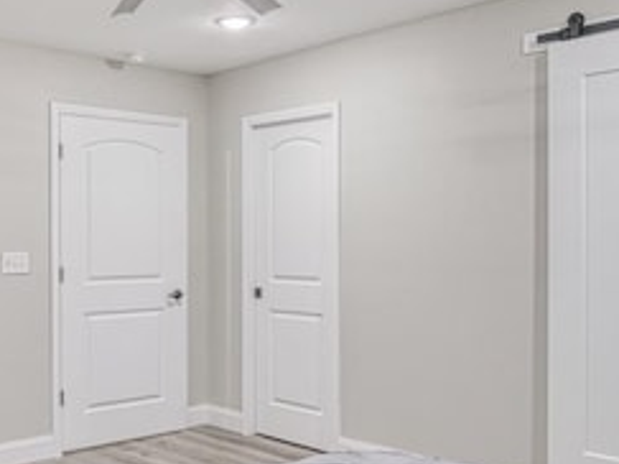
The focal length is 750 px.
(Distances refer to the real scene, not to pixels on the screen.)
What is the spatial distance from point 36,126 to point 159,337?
1655 millimetres

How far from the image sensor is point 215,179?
538 centimetres

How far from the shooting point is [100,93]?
15.6 feet

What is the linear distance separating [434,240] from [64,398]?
243 cm

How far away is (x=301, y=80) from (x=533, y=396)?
2.33m

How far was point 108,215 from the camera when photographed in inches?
188

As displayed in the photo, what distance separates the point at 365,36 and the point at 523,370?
2.06m

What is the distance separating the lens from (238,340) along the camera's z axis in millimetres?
5213

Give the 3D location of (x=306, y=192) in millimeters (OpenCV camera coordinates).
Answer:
(-46, -249, 4836)

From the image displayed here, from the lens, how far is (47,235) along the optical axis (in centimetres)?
444

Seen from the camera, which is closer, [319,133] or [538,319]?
[538,319]

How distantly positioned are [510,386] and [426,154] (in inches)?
50.4

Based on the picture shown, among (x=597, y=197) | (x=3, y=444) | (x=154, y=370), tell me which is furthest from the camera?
(x=154, y=370)

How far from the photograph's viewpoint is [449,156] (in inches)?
162

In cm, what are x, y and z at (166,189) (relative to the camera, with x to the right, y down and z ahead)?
(-101, -29, 512)

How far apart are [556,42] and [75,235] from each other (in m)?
2.90

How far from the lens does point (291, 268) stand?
16.1ft

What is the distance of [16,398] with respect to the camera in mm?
4277

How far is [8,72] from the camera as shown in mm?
4259

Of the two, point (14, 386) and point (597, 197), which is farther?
point (14, 386)

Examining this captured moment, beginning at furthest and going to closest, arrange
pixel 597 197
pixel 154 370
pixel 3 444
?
pixel 154 370, pixel 3 444, pixel 597 197

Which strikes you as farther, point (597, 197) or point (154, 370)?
point (154, 370)

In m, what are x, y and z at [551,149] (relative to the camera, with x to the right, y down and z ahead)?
(1.06, -0.37, 3.61)
